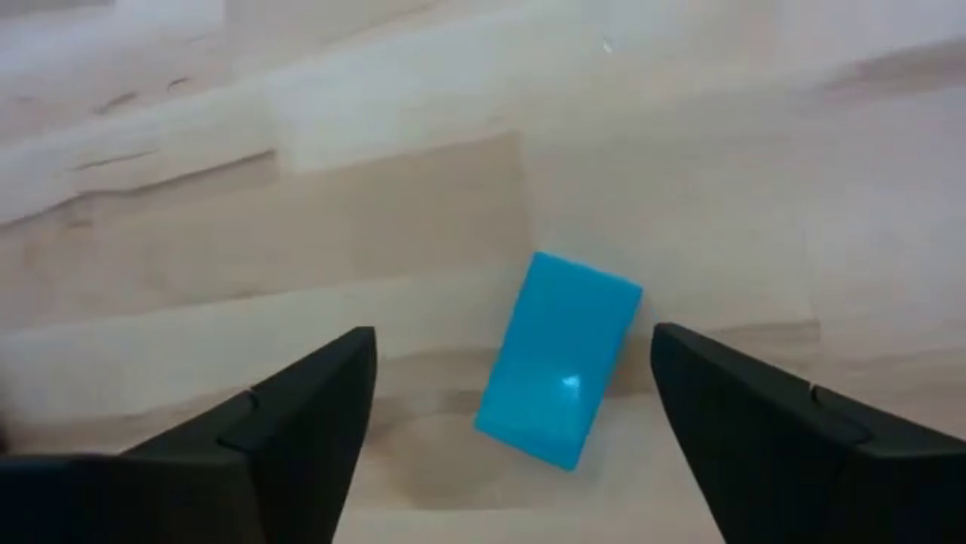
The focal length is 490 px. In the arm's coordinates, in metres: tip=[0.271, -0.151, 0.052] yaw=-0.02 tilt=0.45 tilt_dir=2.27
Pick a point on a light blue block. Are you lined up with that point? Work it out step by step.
Light blue block: pixel (562, 360)
Where the gripper would land: (564, 324)
Gap right in the image ≈ -0.001 m
Gap up in the image ≈ -0.012 m
Image right, in the arm's axes = (cos(yaw), sin(yaw)) = (cos(-0.02), sin(-0.02)) = (1.000, -0.020)
Image up, in the arm's axes = (-sin(yaw), cos(yaw)) = (0.020, 1.000)
Move = gap right × image right + gap up × image up = -0.001 × (1.000, -0.020) + (-0.012) × (0.020, 1.000) = (-0.001, -0.012) m
New position = tip + move = (0.271, -0.151) + (-0.001, -0.012) = (0.270, -0.163) m
Length of the move = √((-0.001)² + (-0.012)²) = 0.012 m
Lined up (within 0.02 m)? 0.012 < 0.02, so yes
